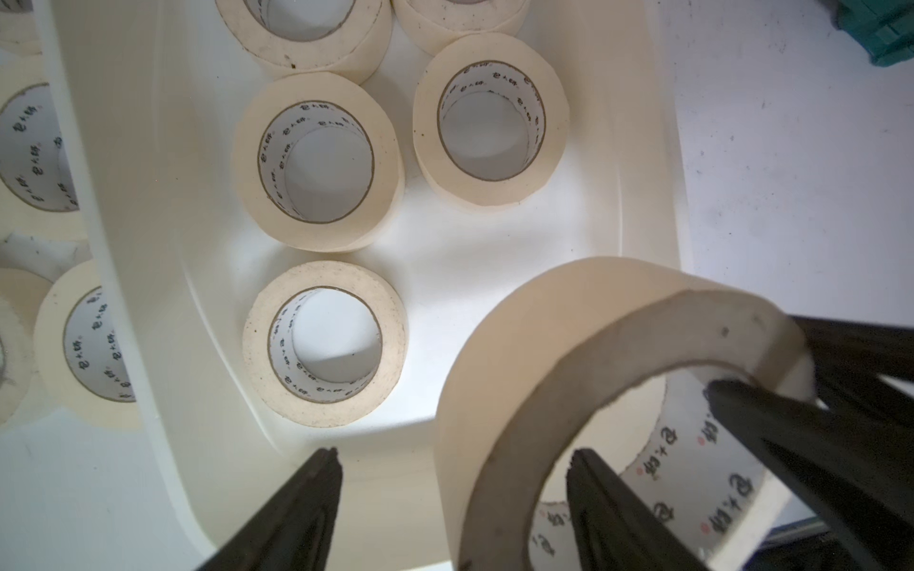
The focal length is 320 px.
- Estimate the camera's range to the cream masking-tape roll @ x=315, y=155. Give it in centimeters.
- roughly 25.8cm
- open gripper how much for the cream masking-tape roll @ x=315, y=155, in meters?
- roughly 0.116m
